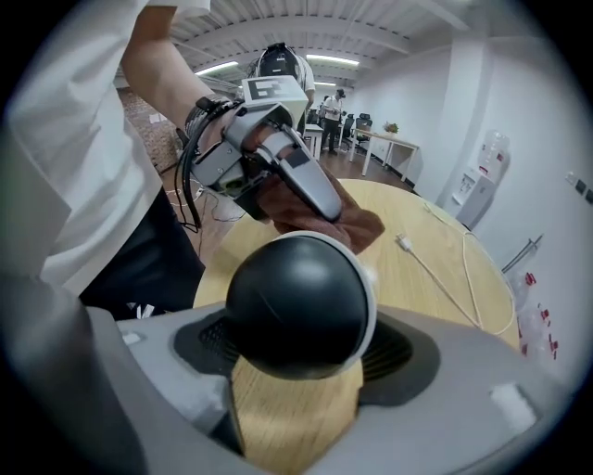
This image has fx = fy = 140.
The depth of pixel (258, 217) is 176mm.
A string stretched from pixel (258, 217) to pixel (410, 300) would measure 213mm.
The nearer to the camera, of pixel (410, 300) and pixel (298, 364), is pixel (298, 364).
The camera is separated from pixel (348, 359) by 71mm.
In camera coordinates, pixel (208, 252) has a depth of 1095mm.
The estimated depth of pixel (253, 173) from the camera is 156mm.
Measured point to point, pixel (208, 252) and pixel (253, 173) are 1227mm apart.
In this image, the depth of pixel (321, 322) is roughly 71mm.
